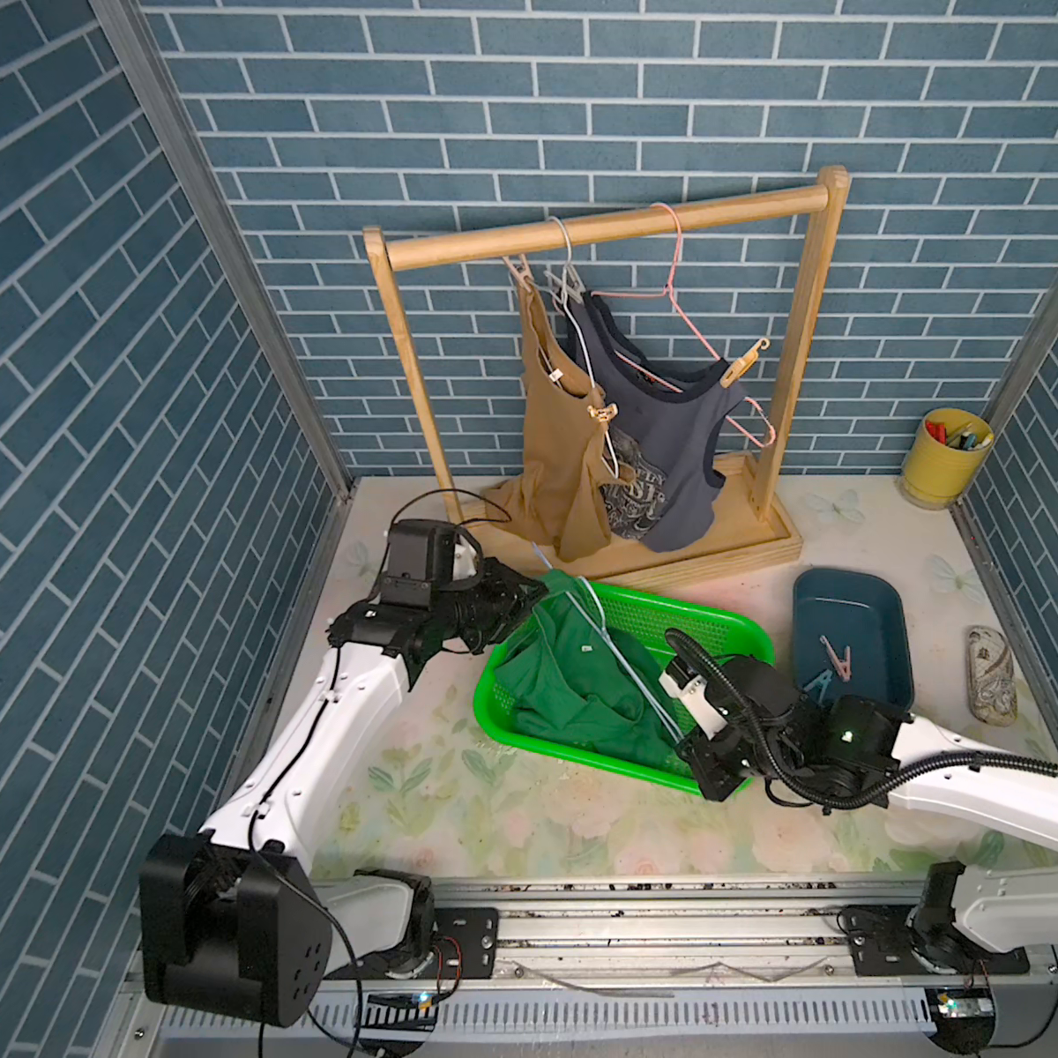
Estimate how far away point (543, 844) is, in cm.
82.7
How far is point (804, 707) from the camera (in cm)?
58.8
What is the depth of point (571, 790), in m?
0.867
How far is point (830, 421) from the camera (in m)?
1.168
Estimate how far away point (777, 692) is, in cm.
57.4
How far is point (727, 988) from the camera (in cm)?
72.8
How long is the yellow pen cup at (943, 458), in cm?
18.3
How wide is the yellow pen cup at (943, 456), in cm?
12.7
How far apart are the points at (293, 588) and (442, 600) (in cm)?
59.6
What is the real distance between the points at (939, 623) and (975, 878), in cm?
48.0
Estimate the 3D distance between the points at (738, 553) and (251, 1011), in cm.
82.9
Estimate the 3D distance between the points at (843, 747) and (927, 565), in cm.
68.1
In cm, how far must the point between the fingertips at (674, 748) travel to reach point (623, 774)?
7.3
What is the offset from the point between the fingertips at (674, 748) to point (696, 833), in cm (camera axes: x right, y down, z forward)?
3.2, 13.2, 6.9
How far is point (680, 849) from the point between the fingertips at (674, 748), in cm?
15.7
